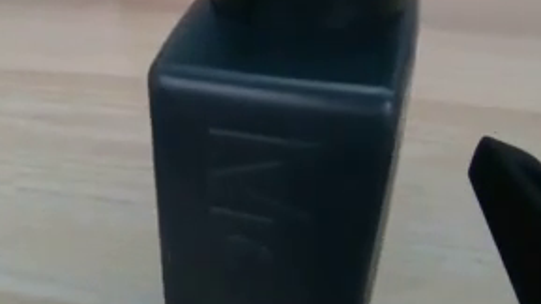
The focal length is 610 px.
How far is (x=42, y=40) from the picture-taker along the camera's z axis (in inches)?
12.72

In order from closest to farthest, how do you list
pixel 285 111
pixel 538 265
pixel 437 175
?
pixel 285 111
pixel 538 265
pixel 437 175

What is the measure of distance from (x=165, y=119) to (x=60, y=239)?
4.89 inches

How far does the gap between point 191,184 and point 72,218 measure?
12.5cm

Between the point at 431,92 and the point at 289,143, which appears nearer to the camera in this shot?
the point at 289,143

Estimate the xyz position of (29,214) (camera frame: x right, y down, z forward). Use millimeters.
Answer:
(-81, 21, 202)

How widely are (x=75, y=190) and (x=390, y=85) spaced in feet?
0.520

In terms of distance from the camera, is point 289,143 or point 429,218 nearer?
point 289,143

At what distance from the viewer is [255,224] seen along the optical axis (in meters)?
0.091

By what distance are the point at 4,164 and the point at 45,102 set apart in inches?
1.91

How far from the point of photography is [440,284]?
185mm

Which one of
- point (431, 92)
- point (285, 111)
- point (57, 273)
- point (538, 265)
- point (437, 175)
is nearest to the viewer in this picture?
point (285, 111)

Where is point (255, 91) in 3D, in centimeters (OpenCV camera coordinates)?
(-0.2, -0.8, 8.1)

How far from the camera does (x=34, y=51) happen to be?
0.311m

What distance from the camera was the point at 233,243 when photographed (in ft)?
0.306

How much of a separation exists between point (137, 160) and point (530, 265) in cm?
15.4

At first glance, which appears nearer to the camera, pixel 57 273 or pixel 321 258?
pixel 321 258

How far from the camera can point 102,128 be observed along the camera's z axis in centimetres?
24.9

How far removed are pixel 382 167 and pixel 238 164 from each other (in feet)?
0.062

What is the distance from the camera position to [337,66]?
0.273 ft

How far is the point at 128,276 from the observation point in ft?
0.590

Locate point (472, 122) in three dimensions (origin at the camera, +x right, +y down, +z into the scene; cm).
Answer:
(7.8, -1.1, 26.0)

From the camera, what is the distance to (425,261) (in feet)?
0.630
